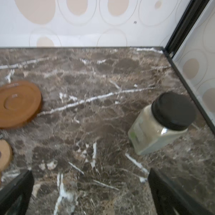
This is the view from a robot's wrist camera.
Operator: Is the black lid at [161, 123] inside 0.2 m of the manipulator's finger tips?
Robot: yes
